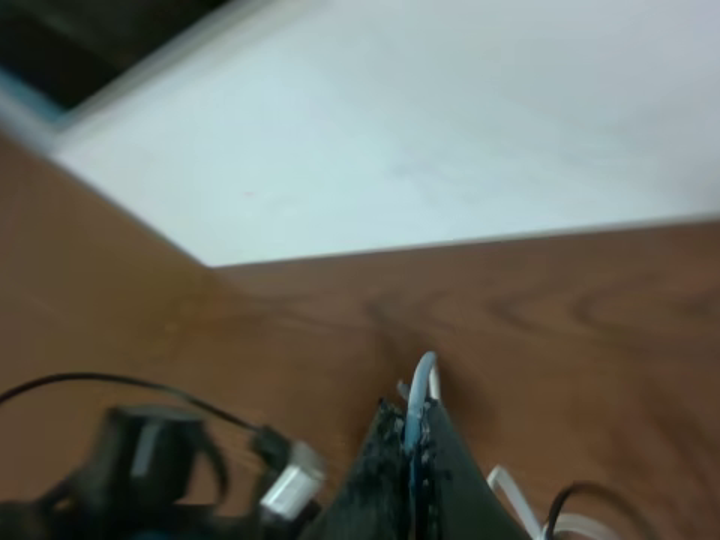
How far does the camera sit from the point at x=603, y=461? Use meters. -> 0.403 m.
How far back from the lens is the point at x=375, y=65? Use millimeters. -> 468 mm.
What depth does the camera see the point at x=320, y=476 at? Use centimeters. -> 35.6 cm.
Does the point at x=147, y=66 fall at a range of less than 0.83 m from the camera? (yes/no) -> Yes.
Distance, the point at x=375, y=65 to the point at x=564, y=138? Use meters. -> 0.195 m.
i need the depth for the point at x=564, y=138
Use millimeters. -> 451 mm.
